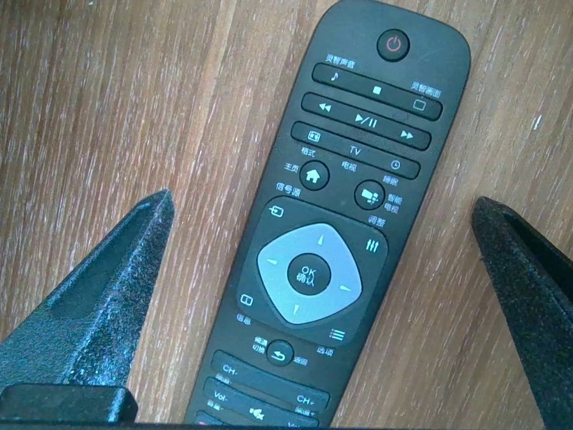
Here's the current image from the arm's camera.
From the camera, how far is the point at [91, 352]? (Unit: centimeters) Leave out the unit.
7.1
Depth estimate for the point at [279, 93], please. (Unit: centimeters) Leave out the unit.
13.5
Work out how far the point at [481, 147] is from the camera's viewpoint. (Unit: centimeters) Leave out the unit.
12.7
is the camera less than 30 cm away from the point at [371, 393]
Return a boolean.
True
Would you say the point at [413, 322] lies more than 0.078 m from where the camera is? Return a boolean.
True
